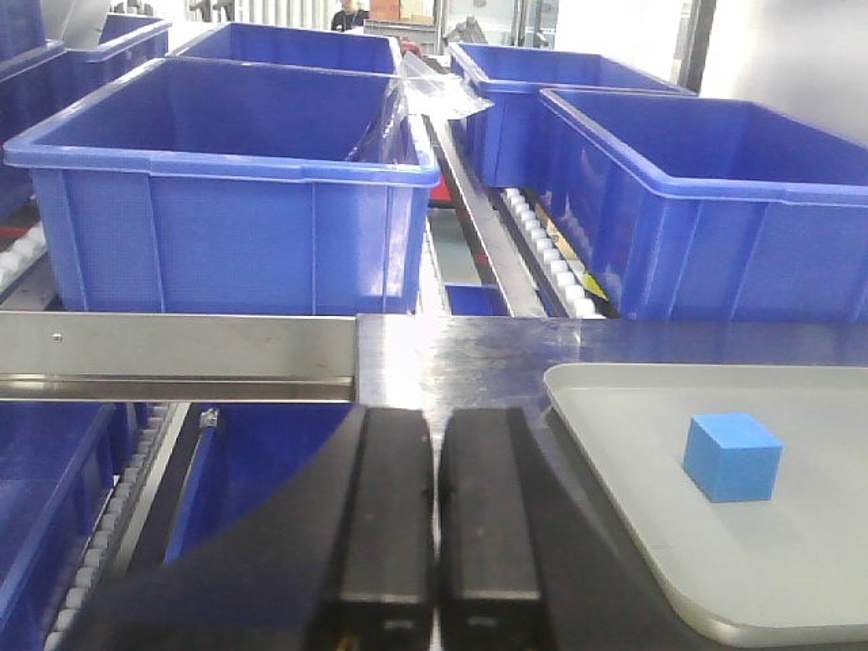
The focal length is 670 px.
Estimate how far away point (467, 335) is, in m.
0.573
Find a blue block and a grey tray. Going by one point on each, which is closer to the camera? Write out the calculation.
Blue block: at (730, 455), depth ≈ 35.9 cm
Grey tray: at (769, 573), depth ≈ 32.0 cm
Comparison: 32.0 < 35.9
Closer to the camera: grey tray
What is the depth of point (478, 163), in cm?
108.3
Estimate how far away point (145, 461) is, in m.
1.287
